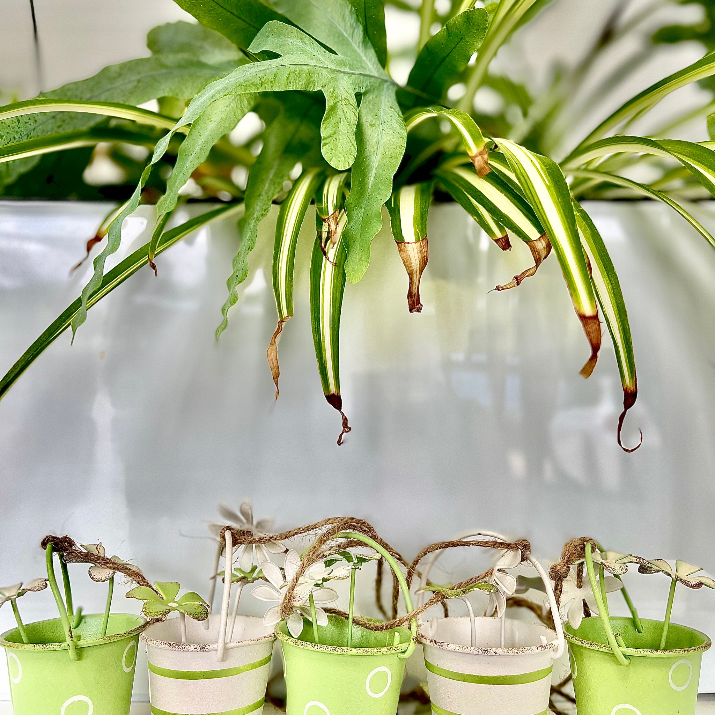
In the real world, how wide is the variegated green leaf at column 330, row 287? Answer in meters. Reply in plain English. I'd estimate 0.016 metres.
How far does the camera sit from the variegated green leaf at column 330, row 287? Answer in meters. Reply in plain English. Approximately 0.403 metres.
Give an estimate of the overall length of the bucket rim at column 642, row 650. Answer in meters. Reply in plain English. About 0.066 metres, I think.
Give me the depth of the bucket rim at column 642, row 650. Answer in meters. Reply in plain English. Somewhere near 0.383 metres.
